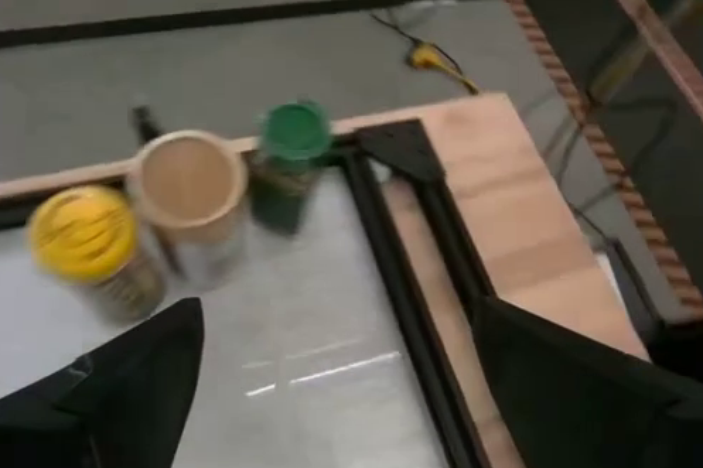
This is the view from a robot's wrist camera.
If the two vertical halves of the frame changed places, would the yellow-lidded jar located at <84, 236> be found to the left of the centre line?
No.
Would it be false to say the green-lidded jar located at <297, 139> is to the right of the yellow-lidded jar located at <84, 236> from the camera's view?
No.
